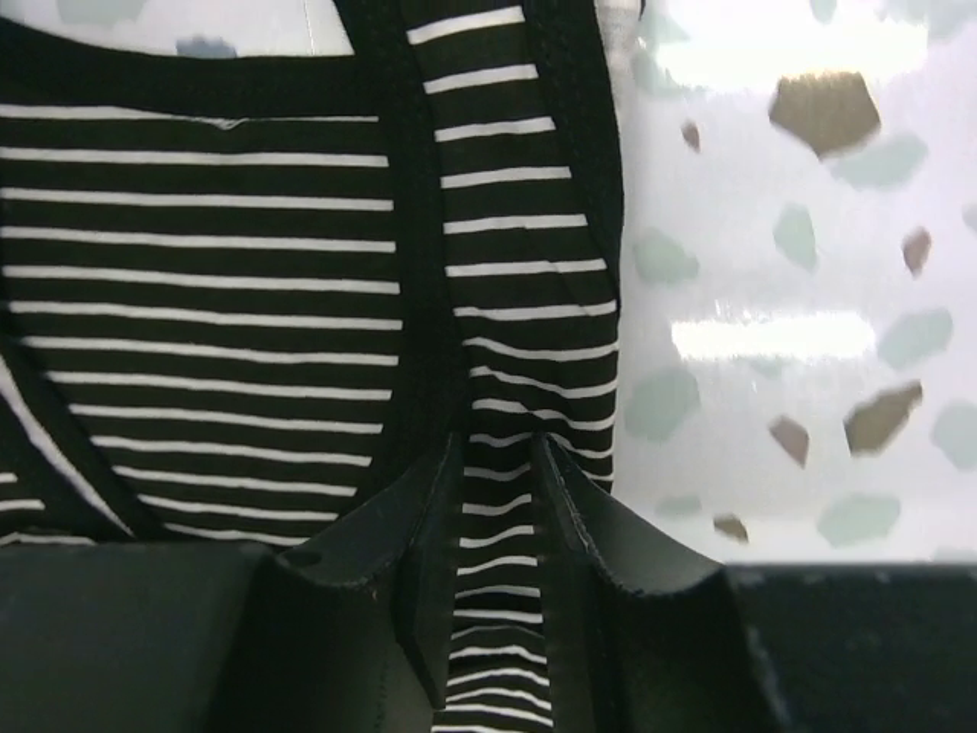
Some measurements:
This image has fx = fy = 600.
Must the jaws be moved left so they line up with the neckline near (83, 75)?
Yes.
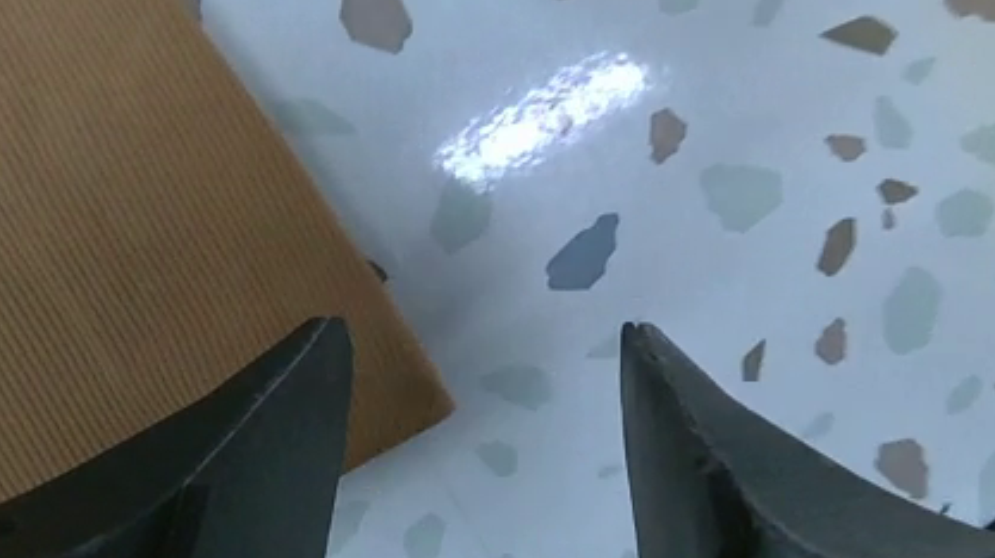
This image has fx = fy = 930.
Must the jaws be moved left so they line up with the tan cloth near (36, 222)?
Yes.
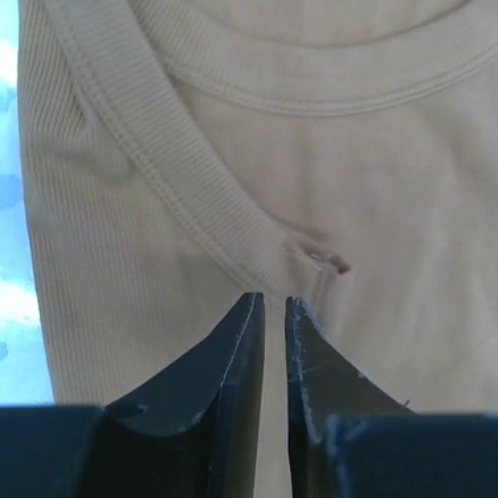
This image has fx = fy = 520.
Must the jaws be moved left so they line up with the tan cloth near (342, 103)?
No.
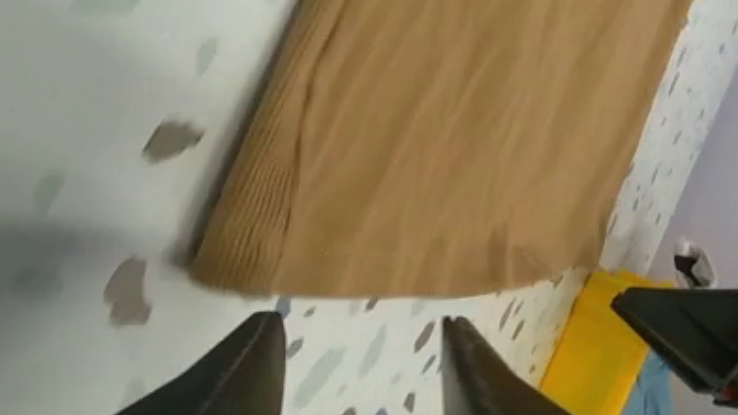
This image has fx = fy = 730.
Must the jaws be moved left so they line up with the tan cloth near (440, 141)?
No.
